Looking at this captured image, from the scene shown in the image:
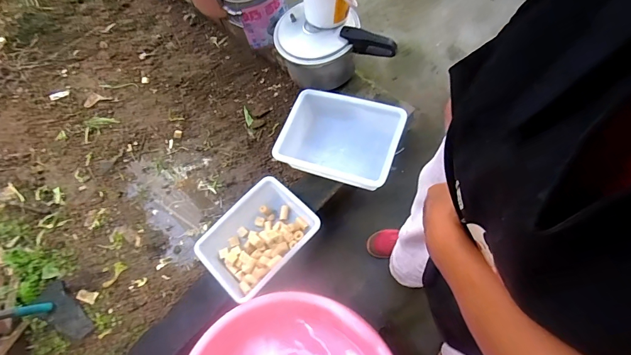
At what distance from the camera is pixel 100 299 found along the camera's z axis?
124.4 centimetres

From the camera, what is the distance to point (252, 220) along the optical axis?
3.685 ft

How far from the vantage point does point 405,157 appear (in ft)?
4.354

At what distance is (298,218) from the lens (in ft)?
3.626

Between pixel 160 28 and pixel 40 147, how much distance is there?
83.5 cm

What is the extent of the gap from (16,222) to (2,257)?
142 mm

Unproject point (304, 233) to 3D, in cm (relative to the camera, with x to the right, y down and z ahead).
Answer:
(-3.3, 16.6, 105.2)

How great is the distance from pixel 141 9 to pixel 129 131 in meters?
0.865

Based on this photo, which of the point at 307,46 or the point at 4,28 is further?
the point at 4,28

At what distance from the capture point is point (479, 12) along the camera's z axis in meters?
1.581

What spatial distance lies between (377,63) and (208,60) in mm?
825

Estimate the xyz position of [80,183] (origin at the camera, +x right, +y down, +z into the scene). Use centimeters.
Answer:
(-98.3, 2.5, 148.4)

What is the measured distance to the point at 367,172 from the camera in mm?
1202

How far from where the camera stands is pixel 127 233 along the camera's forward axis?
53.39 inches

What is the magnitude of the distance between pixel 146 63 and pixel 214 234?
1.143 m

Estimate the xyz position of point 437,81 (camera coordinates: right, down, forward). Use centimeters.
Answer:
(49.5, -39.0, 144.7)

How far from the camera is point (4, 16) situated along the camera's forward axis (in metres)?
2.105

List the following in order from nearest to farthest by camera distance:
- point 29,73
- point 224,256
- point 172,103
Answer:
point 224,256, point 172,103, point 29,73

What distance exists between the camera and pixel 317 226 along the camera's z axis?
3.495 feet

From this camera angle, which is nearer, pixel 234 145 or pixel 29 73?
pixel 234 145

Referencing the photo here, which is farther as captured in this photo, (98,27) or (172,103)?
(98,27)

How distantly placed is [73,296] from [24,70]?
4.211ft

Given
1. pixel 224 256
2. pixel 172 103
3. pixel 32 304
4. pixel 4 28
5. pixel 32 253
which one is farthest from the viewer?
pixel 4 28
